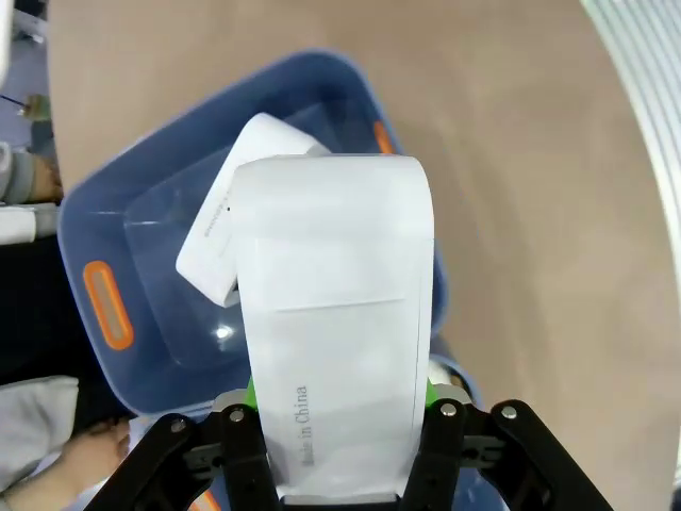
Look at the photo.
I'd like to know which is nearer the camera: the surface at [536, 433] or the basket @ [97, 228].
the surface at [536, 433]
